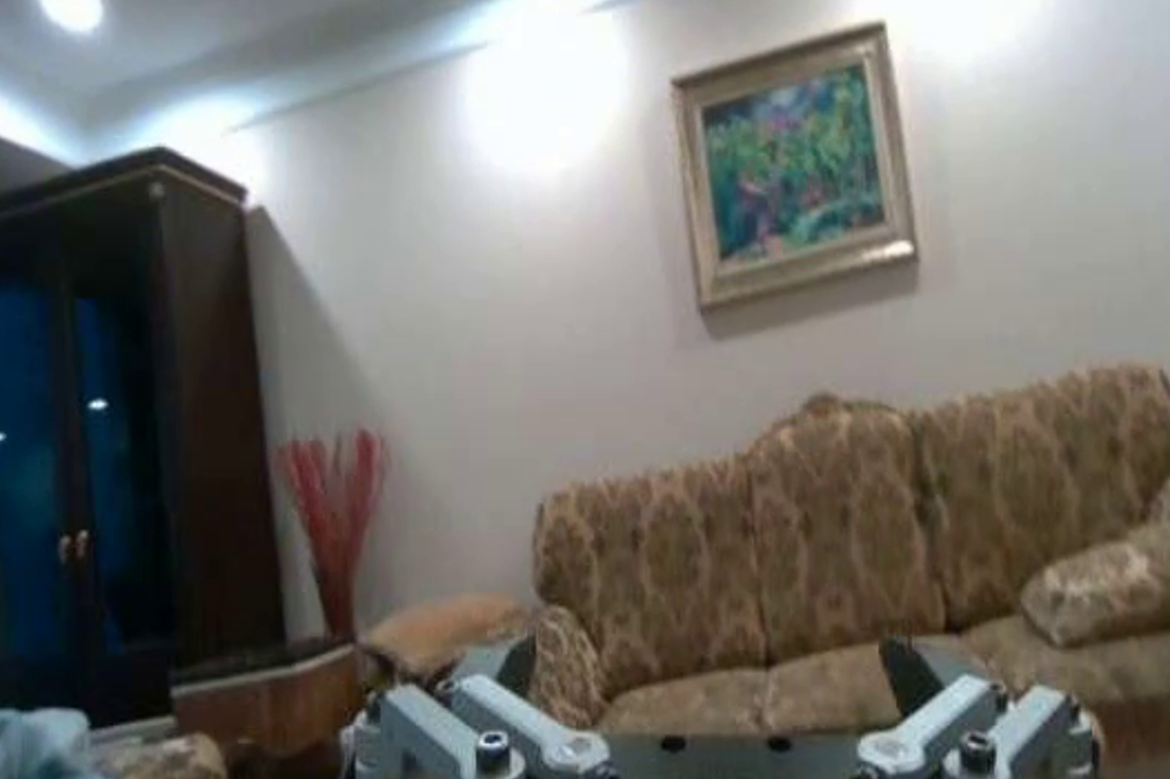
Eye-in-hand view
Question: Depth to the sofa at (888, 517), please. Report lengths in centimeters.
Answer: 223.1 cm

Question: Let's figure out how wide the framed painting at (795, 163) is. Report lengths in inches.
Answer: 30.9 in

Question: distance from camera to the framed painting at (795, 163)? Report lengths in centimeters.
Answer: 264.1 cm

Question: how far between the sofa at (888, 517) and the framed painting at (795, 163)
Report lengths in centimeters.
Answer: 103.9 cm

